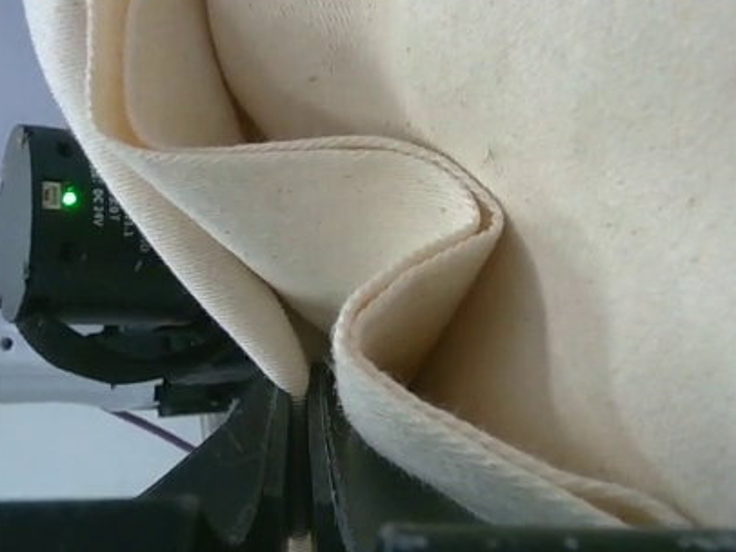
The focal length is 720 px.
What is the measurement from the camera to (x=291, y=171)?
11.2 cm

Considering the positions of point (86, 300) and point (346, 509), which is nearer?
point (346, 509)

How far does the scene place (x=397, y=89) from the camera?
11.6 cm

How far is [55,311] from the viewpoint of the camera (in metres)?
0.182

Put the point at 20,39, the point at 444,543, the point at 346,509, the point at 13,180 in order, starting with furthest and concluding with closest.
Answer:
the point at 20,39 → the point at 13,180 → the point at 346,509 → the point at 444,543

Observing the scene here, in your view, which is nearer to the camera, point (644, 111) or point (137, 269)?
point (644, 111)

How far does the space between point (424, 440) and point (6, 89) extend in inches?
28.30

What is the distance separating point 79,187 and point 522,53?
12.4 cm

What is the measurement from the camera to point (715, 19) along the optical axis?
0.253ft

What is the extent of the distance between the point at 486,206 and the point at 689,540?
77mm

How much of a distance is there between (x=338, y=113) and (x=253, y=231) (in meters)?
0.028

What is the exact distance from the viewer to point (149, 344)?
0.240 metres

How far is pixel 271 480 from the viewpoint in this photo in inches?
3.35

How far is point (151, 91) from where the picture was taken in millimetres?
120

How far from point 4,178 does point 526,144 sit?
0.154 metres

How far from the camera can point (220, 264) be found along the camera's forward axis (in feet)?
0.391

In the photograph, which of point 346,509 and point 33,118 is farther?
point 33,118

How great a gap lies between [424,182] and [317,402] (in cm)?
3.8

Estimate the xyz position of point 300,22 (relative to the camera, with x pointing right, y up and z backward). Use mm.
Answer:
(-12, 43, -122)

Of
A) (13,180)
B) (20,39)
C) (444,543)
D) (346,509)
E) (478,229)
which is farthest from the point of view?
(20,39)

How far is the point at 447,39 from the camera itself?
0.105m

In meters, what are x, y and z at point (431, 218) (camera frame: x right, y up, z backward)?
(0.009, 0.009, -0.111)

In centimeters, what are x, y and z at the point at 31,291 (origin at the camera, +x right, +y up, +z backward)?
(-8.5, -0.4, -17.4)
